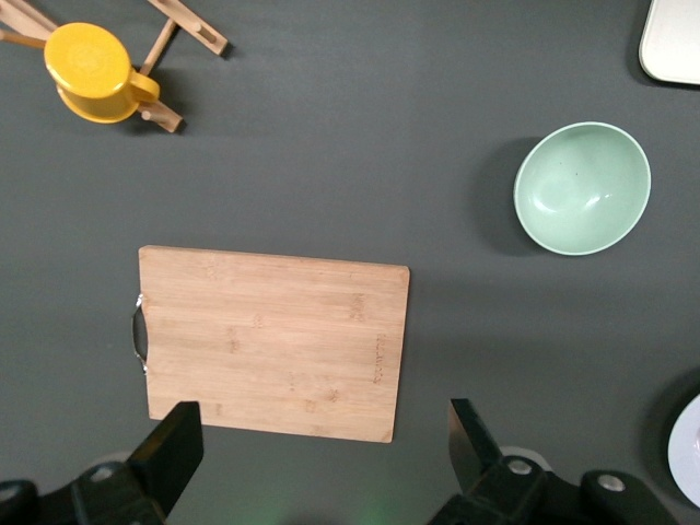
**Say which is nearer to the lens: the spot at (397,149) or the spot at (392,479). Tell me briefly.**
The spot at (397,149), by the look of it.

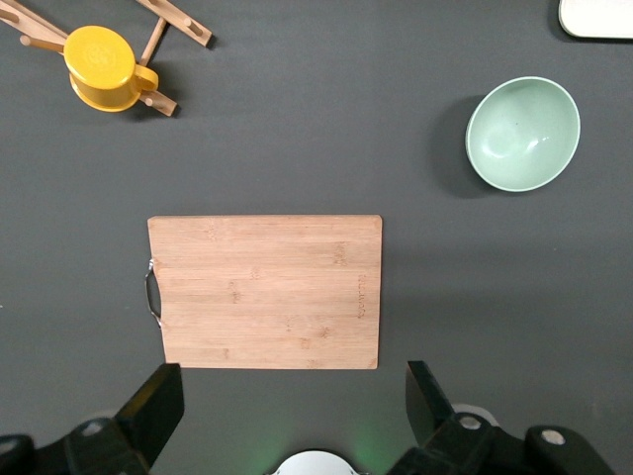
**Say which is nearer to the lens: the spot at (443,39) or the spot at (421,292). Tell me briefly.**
The spot at (443,39), by the look of it.

